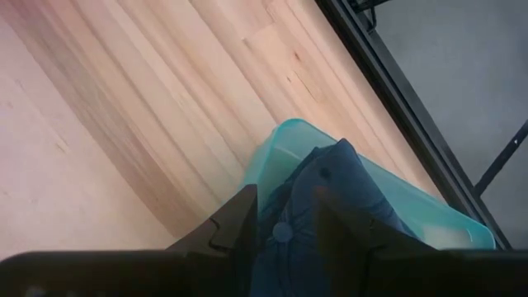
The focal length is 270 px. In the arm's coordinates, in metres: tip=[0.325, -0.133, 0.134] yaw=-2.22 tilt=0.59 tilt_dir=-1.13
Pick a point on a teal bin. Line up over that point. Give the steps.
Teal bin: at (442, 227)
Spot straight below the gripper: (226, 193)
Error right in the image ≈ 0.238 m
Error up in the image ≈ -0.037 m
Image right, in the arm's axes = (cos(yaw), sin(yaw)) = (cos(-2.22), sin(-2.22)) = (-0.605, -0.797)
Image up, in the arm's axes = (-sin(yaw), cos(yaw)) = (0.797, -0.605)
Move = error right × image right + error up × image up = 0.238 × (-0.605, -0.797) + (-0.037) × (0.797, -0.605) = (-0.173, -0.167) m
Goal = tip + move = (0.325, -0.133) + (-0.173, -0.167) = (0.152, -0.300) m
Length of the move = √((-0.173)² + (-0.167)²) = 0.240 m
Lined up to begin with (within 0.02 m)? 0.240 ≥ 0.02, so no
